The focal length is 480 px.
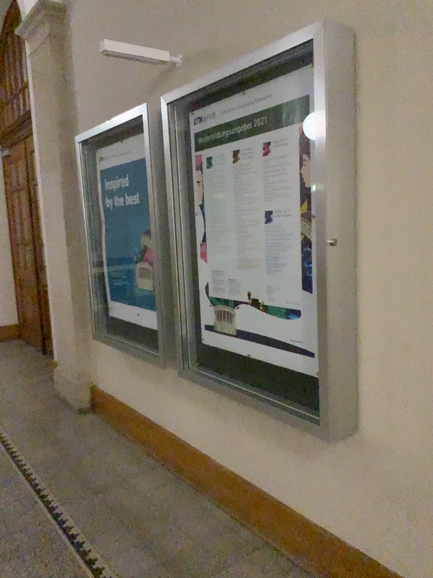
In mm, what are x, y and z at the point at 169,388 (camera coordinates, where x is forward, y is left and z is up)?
(3090, 298, -678)

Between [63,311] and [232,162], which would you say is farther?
[63,311]

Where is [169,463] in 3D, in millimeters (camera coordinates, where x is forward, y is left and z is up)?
(3076, 297, -1150)

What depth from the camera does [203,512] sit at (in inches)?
101

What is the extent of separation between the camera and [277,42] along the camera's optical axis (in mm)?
1781

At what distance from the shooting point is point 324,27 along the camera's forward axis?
168 centimetres

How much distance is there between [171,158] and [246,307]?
0.92 m

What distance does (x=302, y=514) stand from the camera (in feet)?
7.12

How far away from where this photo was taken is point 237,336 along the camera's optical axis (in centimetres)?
230

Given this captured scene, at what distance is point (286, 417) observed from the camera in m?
1.95

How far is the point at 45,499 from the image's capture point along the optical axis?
2.77 m

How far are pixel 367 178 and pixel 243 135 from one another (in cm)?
65

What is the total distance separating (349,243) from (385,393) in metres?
0.55

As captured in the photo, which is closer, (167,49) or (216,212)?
(216,212)

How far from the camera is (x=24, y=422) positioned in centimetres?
390

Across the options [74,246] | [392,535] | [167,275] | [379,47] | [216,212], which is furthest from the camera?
[74,246]

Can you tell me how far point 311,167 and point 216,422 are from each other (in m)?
1.55

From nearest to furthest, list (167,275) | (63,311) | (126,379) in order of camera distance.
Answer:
(167,275) < (126,379) < (63,311)

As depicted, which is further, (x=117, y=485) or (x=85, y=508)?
(x=117, y=485)

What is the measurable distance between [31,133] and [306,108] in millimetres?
3146

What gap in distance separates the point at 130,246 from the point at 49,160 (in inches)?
61.3

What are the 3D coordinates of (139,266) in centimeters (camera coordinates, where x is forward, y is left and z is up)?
(288, 45, 10)

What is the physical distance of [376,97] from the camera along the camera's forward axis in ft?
5.37
